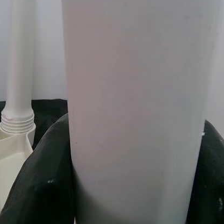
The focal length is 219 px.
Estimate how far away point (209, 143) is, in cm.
6.1
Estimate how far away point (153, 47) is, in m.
0.053
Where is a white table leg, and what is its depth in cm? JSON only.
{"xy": [141, 92], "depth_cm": 5.2}
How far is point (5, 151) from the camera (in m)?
0.393
